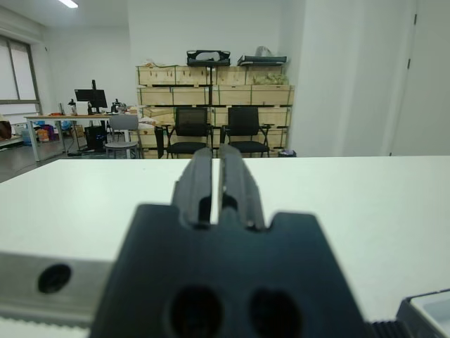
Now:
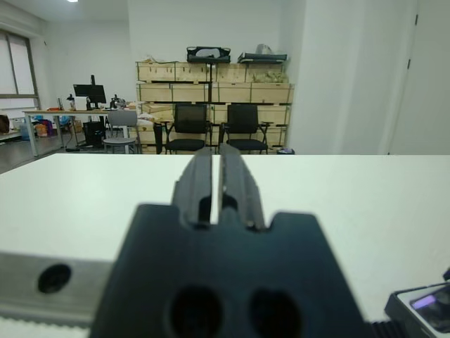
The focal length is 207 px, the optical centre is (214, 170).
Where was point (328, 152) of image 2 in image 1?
[330, 153]
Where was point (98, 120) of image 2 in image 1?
[100, 124]
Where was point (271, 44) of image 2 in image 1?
[270, 46]
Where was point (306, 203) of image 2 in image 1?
[311, 207]
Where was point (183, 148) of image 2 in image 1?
[185, 151]
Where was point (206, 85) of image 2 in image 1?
[206, 88]
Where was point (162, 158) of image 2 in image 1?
[163, 162]
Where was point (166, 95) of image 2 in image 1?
[167, 99]
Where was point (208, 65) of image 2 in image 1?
[208, 69]
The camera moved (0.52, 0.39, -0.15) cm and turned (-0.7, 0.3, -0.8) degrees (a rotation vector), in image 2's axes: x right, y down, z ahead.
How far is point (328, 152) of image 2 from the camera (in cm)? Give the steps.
Match in image 1: (330, 153)
Lens distortion: small
Corrected for the turn = (330, 153) rotated by (0.7, -0.3, 0.8) degrees = (329, 152)
Disparity in x = 329 − 328 = 1 px, too small to triangulate
Estimated depth ≈ 320.6 cm
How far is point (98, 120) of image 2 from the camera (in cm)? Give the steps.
Match in image 1: (100, 124)
Lens distortion: small
Corrected for the turn = (100, 124) rotated by (0.7, -0.3, 0.8) degrees = (99, 120)
Disparity in x = 99 − 98 = 1 px, too small to triangulate
Estimated depth ≈ 371.0 cm
